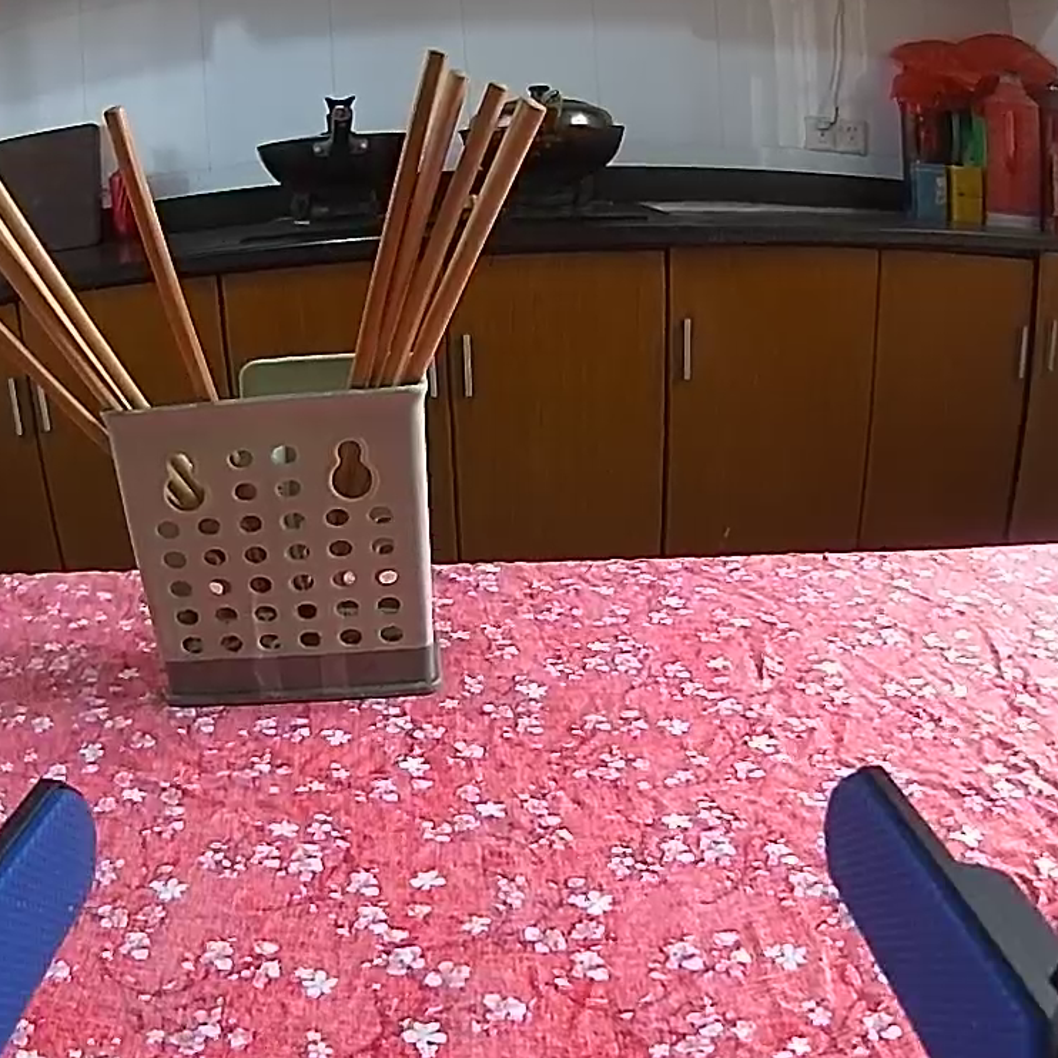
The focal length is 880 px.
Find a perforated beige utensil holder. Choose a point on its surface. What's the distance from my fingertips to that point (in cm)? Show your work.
Where the fingertips would meet: pixel (469, 774), depth ~ 12.9 cm
Perforated beige utensil holder: pixel (277, 514), depth ~ 35.7 cm
Forward = object depth - fingertip depth = 35.7 - 12.9 = 22.8 cm
Right of the fingertips ~ -7.7 cm
Down from the fingertips ~ -4.4 cm
Distance = sqrt(forward**2 + right**2 + down**2) = sqrt(22.8**2 + (-7.7)**2 + (-4.4)**2) = 24.5 cm
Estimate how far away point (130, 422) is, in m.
0.33
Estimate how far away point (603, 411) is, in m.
1.51
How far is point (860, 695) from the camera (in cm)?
37.4
